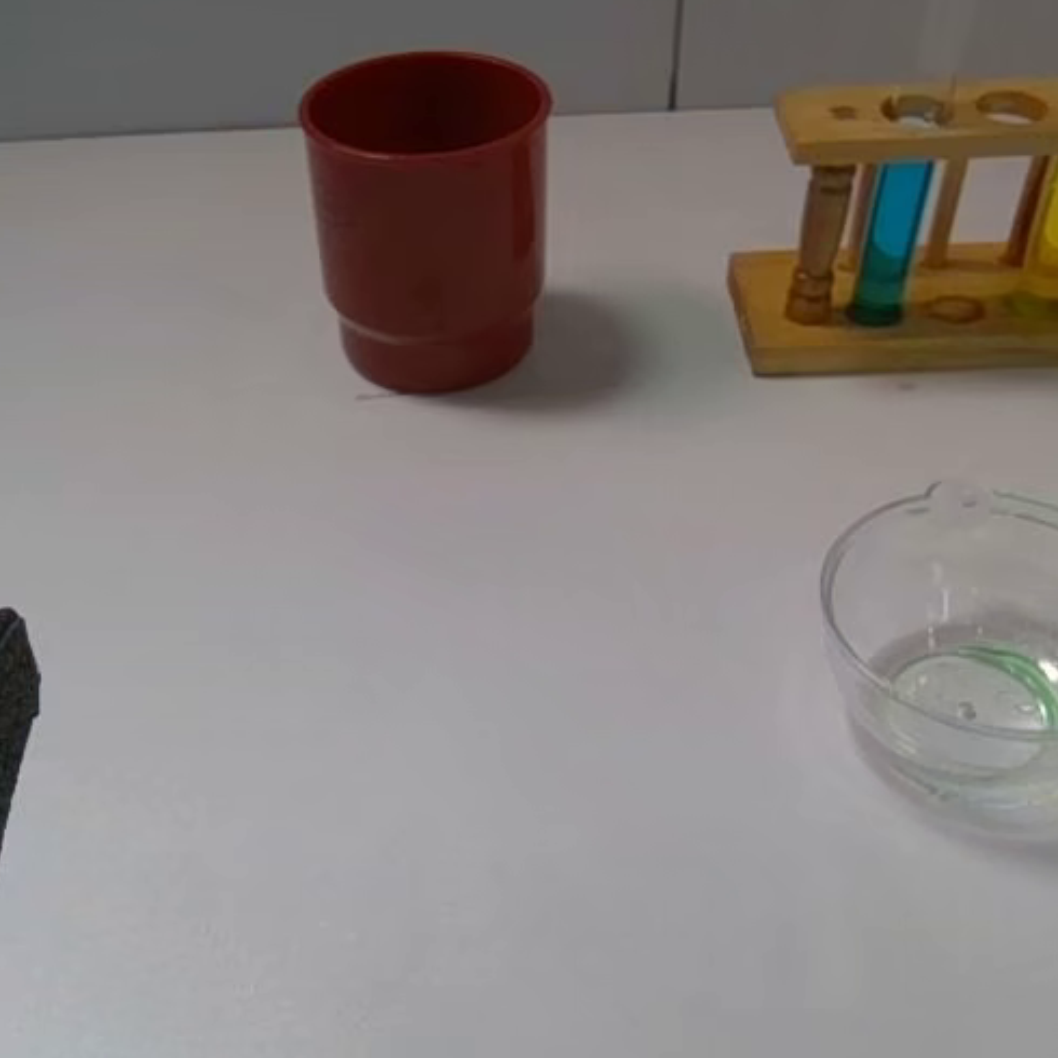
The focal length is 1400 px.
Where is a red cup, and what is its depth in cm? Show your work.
Pixel: (422, 121)
Opposite edges: (424, 52), (424, 391)
Apparent size = 391 − 52 = 339 px
Actual size ≈ 11.5 cm
Distance = focal length × actual size / apparent size = 1400 × 11.5 / 339 = 47.5 cm
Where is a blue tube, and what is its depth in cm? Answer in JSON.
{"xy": [901, 175], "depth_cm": 44.8}
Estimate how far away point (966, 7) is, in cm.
61.3
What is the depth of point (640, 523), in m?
0.440
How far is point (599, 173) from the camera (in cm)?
59.8
